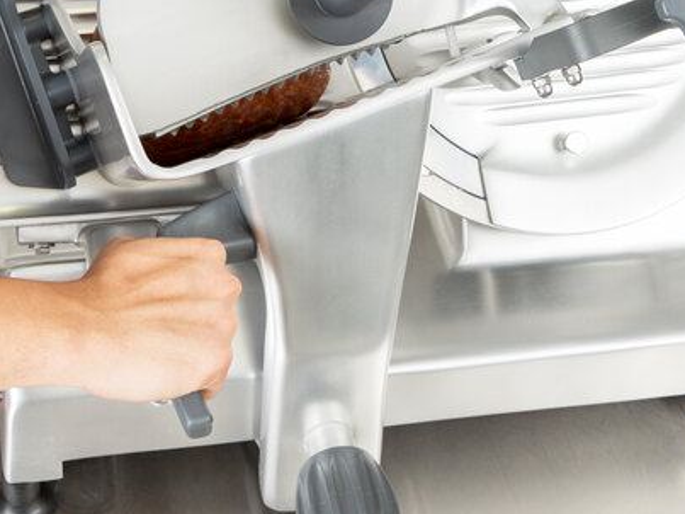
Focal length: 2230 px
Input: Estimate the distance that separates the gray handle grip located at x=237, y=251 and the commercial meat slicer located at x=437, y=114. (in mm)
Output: My estimate is 173 millimetres.
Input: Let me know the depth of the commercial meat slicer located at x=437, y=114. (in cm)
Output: I'd estimate 125.4 centimetres.
